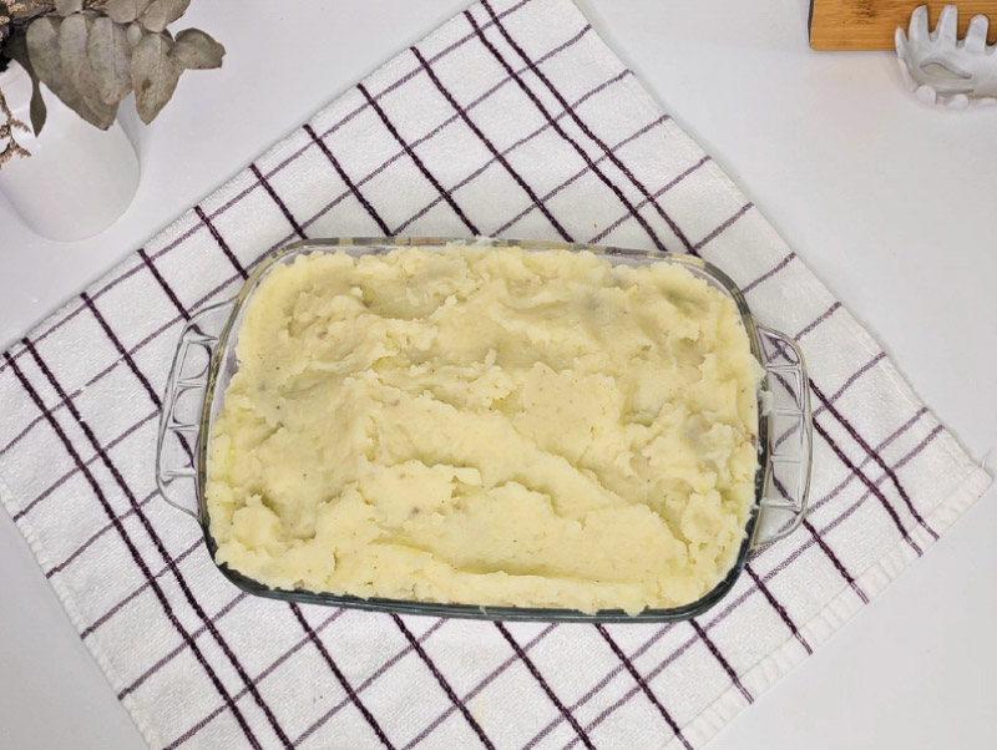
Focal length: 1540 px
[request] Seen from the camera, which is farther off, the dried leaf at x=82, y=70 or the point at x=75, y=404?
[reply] The point at x=75, y=404.
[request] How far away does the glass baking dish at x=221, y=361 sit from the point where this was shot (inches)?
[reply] 35.4 in.
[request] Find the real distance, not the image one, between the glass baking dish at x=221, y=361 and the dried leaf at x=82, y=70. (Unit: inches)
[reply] 7.3 in.
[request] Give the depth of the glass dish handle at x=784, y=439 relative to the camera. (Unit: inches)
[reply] 36.6 in.
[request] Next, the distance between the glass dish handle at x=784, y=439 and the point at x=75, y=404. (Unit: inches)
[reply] 17.2 in.
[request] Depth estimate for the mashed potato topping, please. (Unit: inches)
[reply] 34.1 in.
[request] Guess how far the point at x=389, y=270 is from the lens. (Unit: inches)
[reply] 36.0 in.
